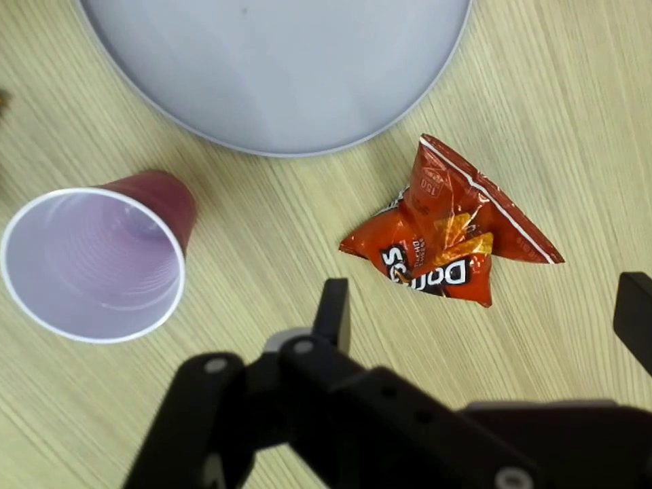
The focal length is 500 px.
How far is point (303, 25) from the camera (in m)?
0.35
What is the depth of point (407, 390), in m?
0.09
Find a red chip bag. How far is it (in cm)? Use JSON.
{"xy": [451, 237], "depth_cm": 32.1}
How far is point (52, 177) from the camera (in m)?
0.36
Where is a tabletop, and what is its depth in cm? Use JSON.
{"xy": [631, 136], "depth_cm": 41.4}
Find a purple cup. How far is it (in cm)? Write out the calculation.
Location: (94, 265)
Opposite edges: (87, 187), (121, 341)
Apparent span = √((121 - 87)² + (341 - 187)²) = 158 px
Actual span ≈ 9.6 cm
Distance from the camera = focal length · actual span / apparent span = 500 · 9.6 / 158 = 30.4 cm
